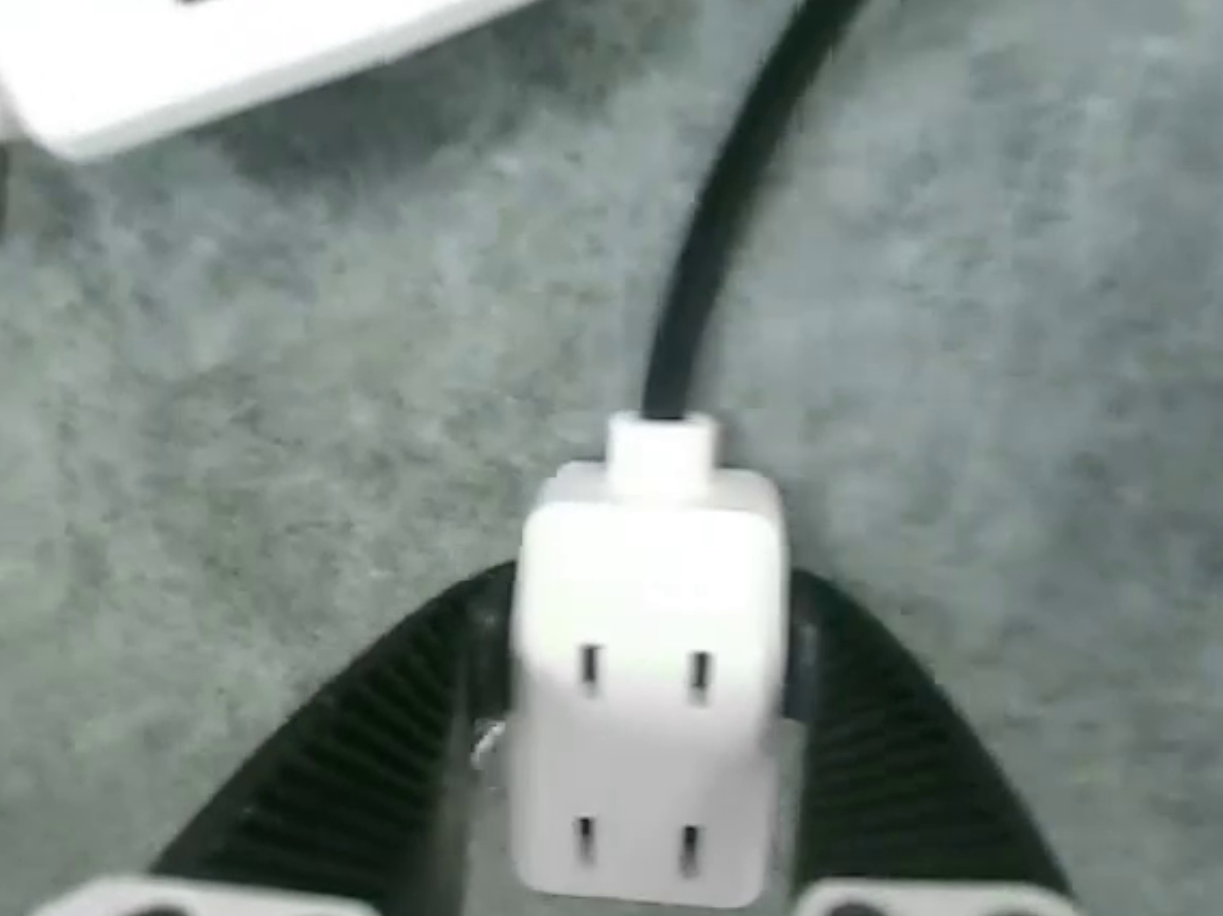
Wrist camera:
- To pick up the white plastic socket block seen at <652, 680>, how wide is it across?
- 3.0 cm.
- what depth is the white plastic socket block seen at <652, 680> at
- 10.8 cm.
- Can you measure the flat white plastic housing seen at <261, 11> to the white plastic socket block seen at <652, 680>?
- 7.5 cm.
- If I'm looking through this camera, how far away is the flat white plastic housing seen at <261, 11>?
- 7.6 cm.
